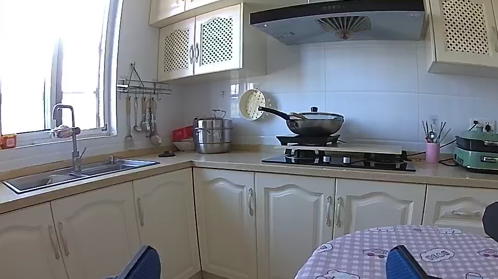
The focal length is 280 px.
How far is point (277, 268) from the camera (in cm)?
144.1
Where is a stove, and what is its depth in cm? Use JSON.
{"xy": [327, 156], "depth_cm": 135.3}
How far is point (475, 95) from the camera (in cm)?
133.8
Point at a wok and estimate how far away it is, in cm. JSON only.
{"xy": [314, 123], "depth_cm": 146.0}
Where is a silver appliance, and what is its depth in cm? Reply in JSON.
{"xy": [337, 12], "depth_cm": 117.0}
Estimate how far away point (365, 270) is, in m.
0.532
